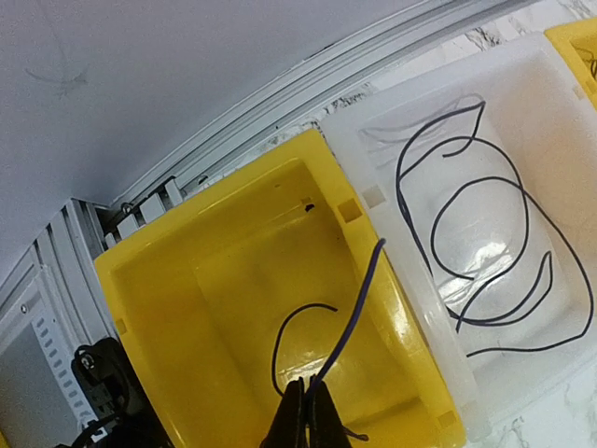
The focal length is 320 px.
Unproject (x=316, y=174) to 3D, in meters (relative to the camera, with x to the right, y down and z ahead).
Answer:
(0.004, -0.020, 0.113)

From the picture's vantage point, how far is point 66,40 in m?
0.111

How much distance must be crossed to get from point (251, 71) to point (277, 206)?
0.133 metres

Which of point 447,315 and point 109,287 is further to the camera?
point 109,287

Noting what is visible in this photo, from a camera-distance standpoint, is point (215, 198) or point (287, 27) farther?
point (287, 27)

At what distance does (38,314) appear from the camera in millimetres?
230

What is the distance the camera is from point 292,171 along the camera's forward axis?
0.390ft

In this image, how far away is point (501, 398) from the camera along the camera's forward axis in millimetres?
132

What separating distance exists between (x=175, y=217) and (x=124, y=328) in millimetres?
57

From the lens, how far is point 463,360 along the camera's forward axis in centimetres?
9.9

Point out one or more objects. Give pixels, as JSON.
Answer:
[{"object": "thin cable", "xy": [359, 308]}]

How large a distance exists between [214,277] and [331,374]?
9.6 cm

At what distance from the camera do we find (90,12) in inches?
4.21

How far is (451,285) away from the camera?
17.1cm

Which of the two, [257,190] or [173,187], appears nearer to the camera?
[257,190]

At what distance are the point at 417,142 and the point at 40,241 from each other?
33.6 centimetres

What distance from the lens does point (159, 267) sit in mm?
153

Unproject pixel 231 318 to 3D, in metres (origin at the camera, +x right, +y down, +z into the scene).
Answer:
(-0.046, 0.057, 0.192)
